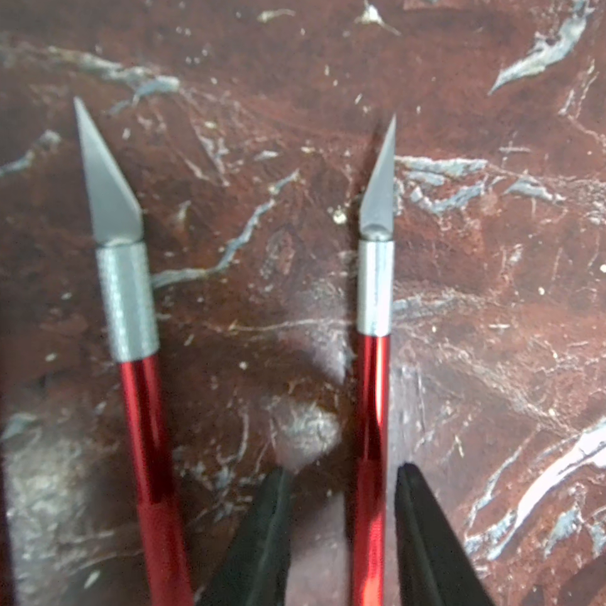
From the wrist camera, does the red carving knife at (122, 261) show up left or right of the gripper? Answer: Aligning the TCP with the red carving knife at (122, 261) requires a shift to the left.
